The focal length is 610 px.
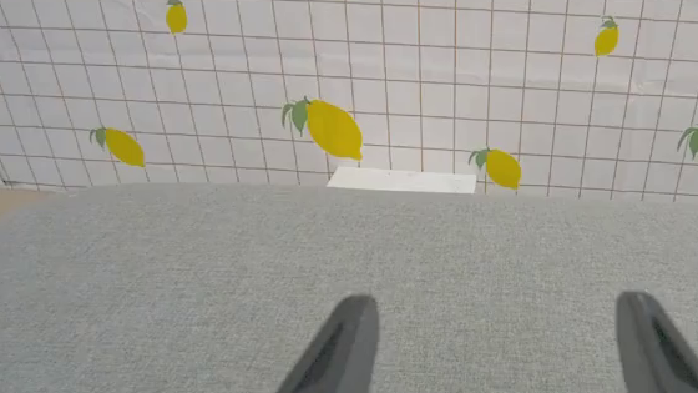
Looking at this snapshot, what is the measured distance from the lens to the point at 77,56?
1007mm

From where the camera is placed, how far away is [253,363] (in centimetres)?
27.4

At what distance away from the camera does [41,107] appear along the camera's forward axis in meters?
1.066

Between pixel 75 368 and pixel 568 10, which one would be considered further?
pixel 568 10

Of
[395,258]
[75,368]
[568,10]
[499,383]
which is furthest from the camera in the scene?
[568,10]

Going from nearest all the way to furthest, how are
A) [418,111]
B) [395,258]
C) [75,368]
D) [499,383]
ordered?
1. [499,383]
2. [75,368]
3. [395,258]
4. [418,111]

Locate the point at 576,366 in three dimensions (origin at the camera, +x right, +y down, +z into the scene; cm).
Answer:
(9.7, 7.2, 24.5)

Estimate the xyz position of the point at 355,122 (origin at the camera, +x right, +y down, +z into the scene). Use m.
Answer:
(0.013, -0.110, 0.949)

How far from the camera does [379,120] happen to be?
0.937 m

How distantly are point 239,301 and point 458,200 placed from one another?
172 millimetres

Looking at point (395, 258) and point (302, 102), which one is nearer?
point (395, 258)

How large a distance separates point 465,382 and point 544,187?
28.62 inches

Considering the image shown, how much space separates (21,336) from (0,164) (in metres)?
0.926

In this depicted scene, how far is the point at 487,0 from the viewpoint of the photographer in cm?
82.1

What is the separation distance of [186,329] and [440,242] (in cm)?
14.4

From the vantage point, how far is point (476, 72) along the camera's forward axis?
0.867 meters

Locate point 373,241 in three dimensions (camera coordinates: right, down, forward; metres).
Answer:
(0.014, 0.026, 0.363)

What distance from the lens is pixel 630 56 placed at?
80.4 centimetres

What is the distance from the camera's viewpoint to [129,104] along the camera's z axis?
1.025 meters

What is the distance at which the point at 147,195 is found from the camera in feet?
1.532

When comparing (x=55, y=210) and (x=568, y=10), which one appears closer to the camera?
(x=55, y=210)

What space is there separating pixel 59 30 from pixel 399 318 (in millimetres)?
874

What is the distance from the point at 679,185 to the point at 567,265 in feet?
2.174
